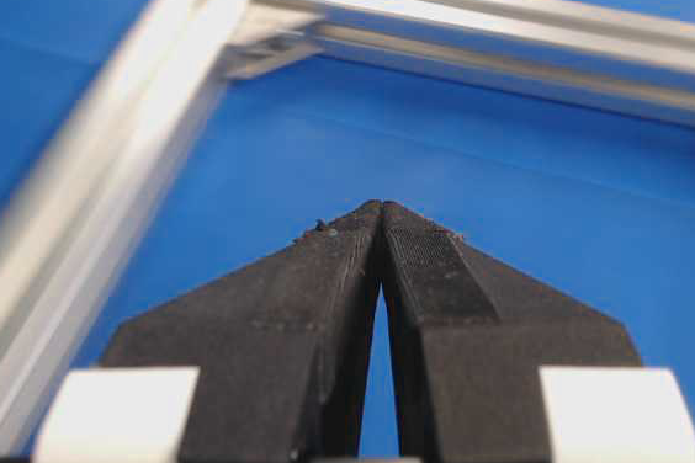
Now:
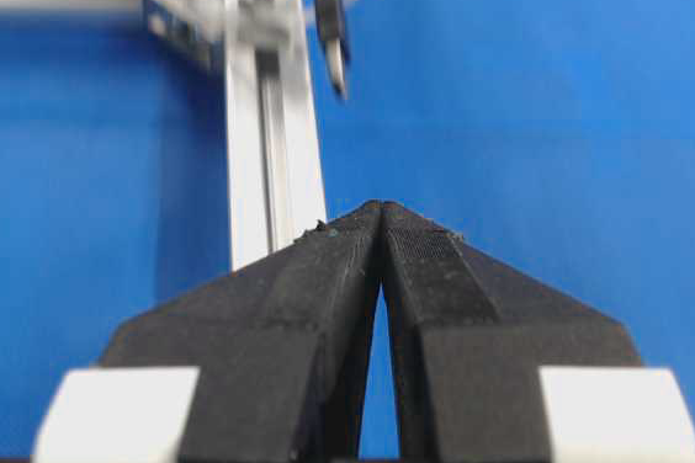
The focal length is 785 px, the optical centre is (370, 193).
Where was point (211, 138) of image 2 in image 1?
out of view
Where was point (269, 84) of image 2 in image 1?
out of view
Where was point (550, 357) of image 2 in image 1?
on the gripper
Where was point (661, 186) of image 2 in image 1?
out of view
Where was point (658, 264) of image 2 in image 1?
out of view
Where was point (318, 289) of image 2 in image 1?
on the gripper
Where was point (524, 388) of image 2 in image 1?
on the gripper
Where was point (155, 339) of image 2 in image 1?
on the gripper
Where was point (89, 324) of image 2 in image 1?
out of view
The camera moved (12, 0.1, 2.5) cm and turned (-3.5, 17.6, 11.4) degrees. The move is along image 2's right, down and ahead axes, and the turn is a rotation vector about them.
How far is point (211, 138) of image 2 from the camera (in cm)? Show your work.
Match in image 1: out of view, so can't triangulate
Depth ≈ 28.5 cm
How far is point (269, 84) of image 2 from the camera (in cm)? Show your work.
Match in image 1: out of view, so can't triangulate
Depth ≈ 27.5 cm
